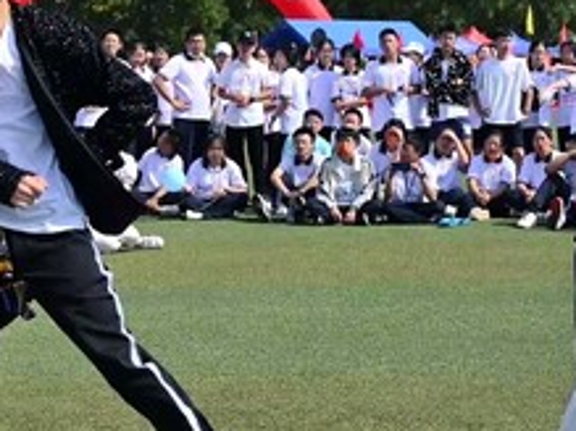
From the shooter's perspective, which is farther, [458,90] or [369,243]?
[458,90]

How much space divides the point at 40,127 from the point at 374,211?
14.9 metres

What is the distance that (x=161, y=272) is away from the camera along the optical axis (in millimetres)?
15293

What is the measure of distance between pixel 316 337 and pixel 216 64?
1189 centimetres

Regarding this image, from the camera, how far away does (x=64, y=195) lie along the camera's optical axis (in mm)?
6042

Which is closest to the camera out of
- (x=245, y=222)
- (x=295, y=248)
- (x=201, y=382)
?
(x=201, y=382)

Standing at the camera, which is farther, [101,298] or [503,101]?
[503,101]

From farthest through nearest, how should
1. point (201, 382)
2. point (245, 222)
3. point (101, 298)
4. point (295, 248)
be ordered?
point (245, 222) → point (295, 248) → point (201, 382) → point (101, 298)

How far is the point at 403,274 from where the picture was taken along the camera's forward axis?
14914 mm

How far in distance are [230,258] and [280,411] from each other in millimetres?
7663

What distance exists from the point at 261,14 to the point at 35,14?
61320 millimetres

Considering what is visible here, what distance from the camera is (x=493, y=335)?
1125 centimetres

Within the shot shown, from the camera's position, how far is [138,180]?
71.6 feet

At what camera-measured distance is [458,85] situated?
2225cm

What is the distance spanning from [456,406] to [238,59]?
47.2 feet

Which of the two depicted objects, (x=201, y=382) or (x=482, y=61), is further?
(x=482, y=61)

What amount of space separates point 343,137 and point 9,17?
14957mm

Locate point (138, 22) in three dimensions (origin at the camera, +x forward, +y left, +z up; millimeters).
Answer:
(64060, 4806, 6235)

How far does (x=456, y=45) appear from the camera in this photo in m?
24.2

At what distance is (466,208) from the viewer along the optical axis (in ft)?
67.8

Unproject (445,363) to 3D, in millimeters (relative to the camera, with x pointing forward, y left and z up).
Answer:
(10142, -810, -765)

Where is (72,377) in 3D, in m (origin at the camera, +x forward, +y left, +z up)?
(9.86, 1.04, -0.79)

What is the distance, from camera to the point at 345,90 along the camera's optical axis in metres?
22.7
